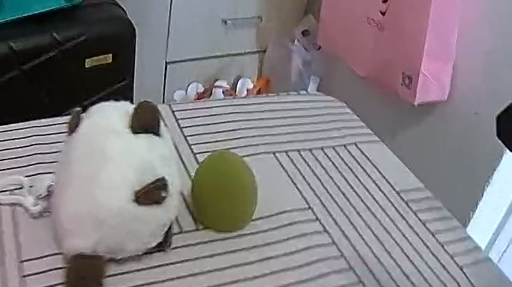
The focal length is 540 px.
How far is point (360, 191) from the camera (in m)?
0.373
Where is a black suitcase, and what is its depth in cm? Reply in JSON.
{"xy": [32, 69], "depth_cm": 69.6}
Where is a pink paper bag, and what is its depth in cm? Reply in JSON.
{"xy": [391, 12], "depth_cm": 87.6}
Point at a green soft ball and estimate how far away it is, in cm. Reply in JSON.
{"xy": [224, 192], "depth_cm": 29.0}
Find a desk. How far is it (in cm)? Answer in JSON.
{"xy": [405, 234], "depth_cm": 35.1}
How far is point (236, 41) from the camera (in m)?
1.167
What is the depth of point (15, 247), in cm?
25.4
